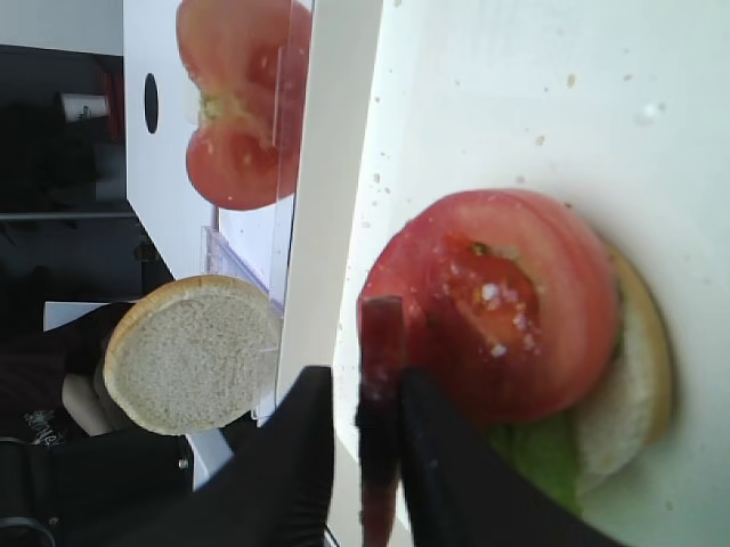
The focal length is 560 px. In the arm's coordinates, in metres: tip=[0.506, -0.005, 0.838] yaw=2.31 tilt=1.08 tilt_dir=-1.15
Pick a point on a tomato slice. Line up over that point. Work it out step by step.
Tomato slice: pixel (537, 302)
Going straight down, the gripper lands at: (487, 385)
Error right in the picture: about 0.014 m
Error up in the picture: about 0.023 m
Picture right, in the arm's axes = (cos(yaw), sin(yaw)) = (cos(2.31), sin(2.31)) = (-0.674, 0.739)
Picture up, in the arm's axes = (-sin(yaw), cos(yaw)) = (-0.739, -0.674)
Move = error right * picture right + error up * picture up = 0.014 * (-0.674, 0.739) + 0.023 * (-0.739, -0.674) = (-0.026, -0.005) m
New position = tip + move = (0.506, -0.005) + (-0.026, -0.005) = (0.480, -0.010) m
Length of the move = sqrt((-0.026)^2 + (-0.005)^2) = 0.026 m
Lined up before moving (within 0.02 m)? 0.026 >= 0.02, so no
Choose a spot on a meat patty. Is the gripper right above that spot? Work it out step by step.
Meat patty: pixel (381, 341)
Going straight down, the gripper lands at: (487, 385)
Error right in the picture: about 0.009 m (measured in the arm's xy plane; from this camera angle, the point appears left of the landing spot)
Error up in the picture: about 0.017 m
Picture right, in the arm's axes = (cos(yaw), sin(yaw)) = (cos(2.31), sin(2.31)) = (-0.674, 0.739)
Picture up, in the arm's axes = (-sin(yaw), cos(yaw)) = (-0.739, -0.674)
Move = error right * picture right + error up * picture up = 0.009 * (-0.674, 0.739) + 0.017 * (-0.739, -0.674) = (-0.019, -0.005) m
New position = tip + move = (0.506, -0.005) + (-0.019, -0.005) = (0.487, -0.010) m
Length of the move = sqrt((-0.019)^2 + (-0.005)^2) = 0.01965 m
Lined up (within 0.02 m)? 0.01965 < 0.02, so yes
